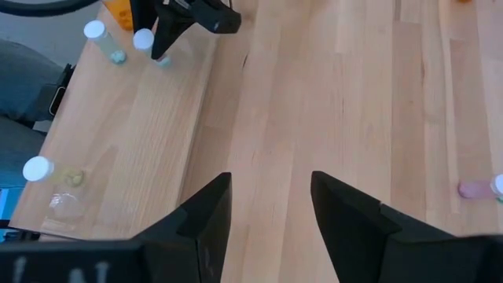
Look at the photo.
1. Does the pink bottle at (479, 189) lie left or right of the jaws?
right
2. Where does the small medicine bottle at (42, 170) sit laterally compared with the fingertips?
left: 23 cm
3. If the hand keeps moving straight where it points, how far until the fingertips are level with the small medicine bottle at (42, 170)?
roughly 14 cm
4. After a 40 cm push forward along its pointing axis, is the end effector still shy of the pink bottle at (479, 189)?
nope
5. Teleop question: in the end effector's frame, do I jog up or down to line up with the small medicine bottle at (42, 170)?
down
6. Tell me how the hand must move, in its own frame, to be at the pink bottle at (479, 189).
right: 28 cm / down: 11 cm / forward: 18 cm
